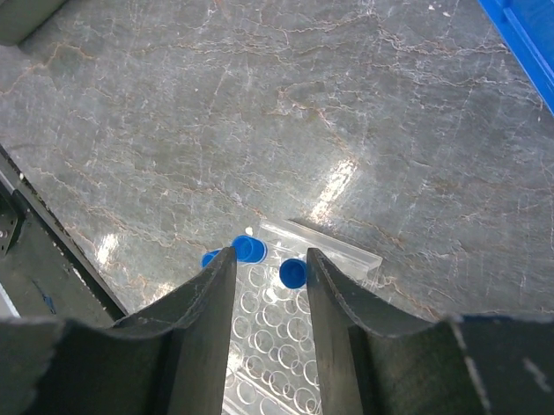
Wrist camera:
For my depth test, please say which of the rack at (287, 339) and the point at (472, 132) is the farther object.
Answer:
My answer is the rack at (287, 339).
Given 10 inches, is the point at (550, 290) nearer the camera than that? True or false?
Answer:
True.
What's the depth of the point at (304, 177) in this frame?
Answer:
9.8 inches from the camera.
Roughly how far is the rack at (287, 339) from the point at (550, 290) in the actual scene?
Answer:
Around 6.3 inches, point to point.
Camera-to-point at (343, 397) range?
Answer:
Estimated at 2.9 inches.
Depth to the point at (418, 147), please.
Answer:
It's 8.3 inches away.
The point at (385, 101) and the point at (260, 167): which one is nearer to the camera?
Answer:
The point at (385, 101) is nearer.
